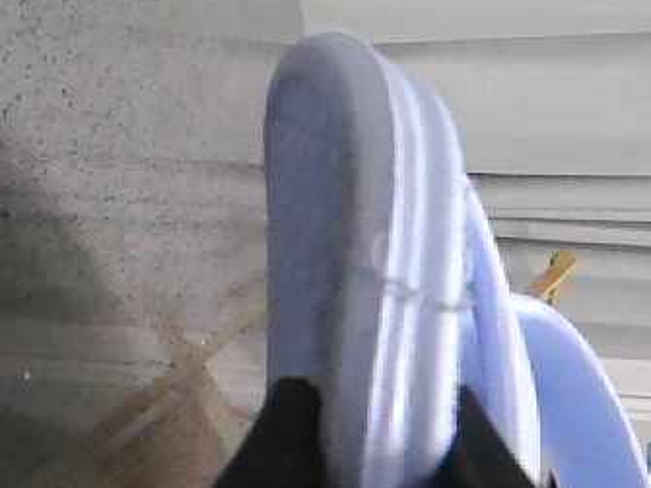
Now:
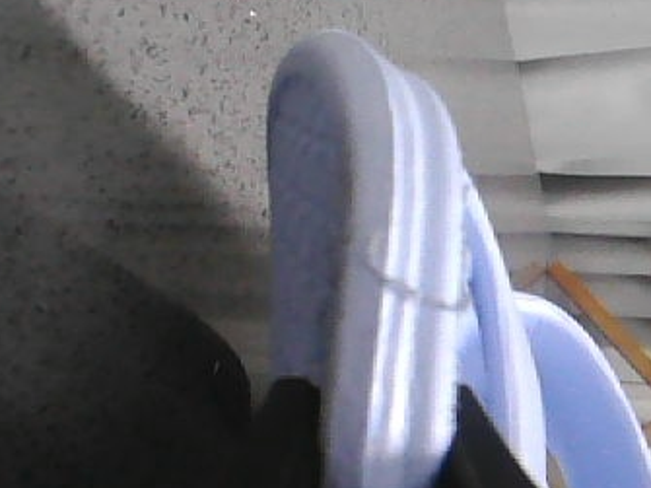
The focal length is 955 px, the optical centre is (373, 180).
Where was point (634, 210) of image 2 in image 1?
hidden
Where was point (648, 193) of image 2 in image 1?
hidden
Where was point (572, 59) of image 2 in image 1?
hidden
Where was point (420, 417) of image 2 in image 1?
moved
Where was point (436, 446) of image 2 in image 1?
moved
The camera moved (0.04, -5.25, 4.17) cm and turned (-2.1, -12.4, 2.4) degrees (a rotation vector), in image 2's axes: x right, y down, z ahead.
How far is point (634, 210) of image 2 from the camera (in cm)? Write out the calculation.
Match in image 1: hidden, so can't triangulate
Depth by eye ~ 102.9 cm
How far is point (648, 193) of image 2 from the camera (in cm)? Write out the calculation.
Match in image 1: hidden, so can't triangulate
Depth by eye ~ 100.4 cm
